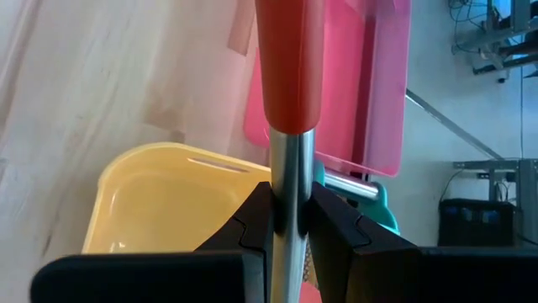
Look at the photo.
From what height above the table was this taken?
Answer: Approximately 24.0 centimetres
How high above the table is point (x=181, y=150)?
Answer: Approximately 7.9 centimetres
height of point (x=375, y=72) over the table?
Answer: Approximately 2.7 centimetres
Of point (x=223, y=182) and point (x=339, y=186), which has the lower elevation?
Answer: Point (x=223, y=182)
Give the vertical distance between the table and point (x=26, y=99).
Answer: Approximately 0.0 centimetres
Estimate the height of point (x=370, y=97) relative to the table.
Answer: Approximately 2.5 centimetres
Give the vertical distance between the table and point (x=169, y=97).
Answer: Approximately 0.0 centimetres
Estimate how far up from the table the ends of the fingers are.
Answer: Approximately 15.6 centimetres
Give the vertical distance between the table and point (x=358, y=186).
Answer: Approximately 5.3 centimetres
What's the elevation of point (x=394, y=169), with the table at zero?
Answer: Approximately 6.4 centimetres
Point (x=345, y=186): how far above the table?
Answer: Approximately 5.1 centimetres
